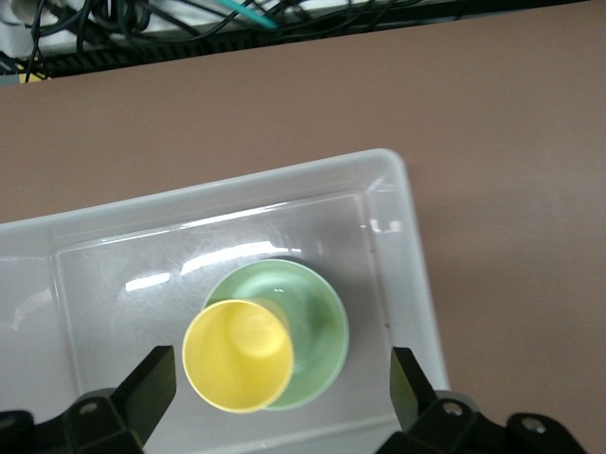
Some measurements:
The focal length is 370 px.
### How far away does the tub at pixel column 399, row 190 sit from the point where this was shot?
Around 24.5 cm

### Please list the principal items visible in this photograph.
A yellow cup, a light green bowl, a translucent plastic bin, two black gripper fingers, a brown surface and several cables are visible.

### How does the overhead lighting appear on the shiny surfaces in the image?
As bright, glossy white reflections.

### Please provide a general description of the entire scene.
A translucent plastic bin rests on a plain brown surface, and it holds a yellow cup and a light green bowl placed together. Two black gripper fingers extend into the view from the bottom edge. A tangle of dark cables is visible beyond the surface at the top.

